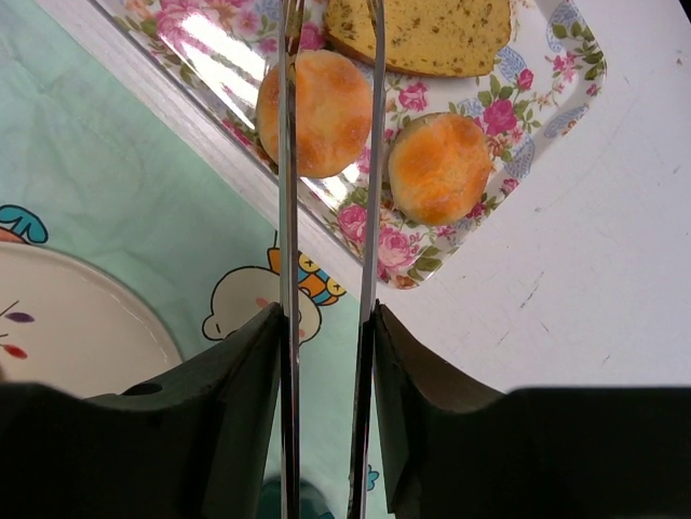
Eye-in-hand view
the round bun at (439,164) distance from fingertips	5.3 inches
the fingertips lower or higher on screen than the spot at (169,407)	higher
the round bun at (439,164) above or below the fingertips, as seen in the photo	above
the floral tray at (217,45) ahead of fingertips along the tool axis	6.4 inches
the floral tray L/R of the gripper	left
